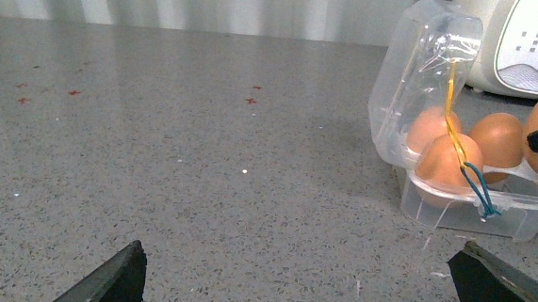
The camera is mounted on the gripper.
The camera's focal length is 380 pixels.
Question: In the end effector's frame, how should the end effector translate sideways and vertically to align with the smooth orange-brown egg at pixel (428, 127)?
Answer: It's 10.8 centimetres to the right and 3.5 centimetres down.

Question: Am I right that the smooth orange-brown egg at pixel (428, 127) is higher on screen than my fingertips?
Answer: Yes.

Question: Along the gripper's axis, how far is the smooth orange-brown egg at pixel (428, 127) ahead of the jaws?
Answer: 17.3 centimetres in the pointing direction.

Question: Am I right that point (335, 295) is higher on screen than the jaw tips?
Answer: No.

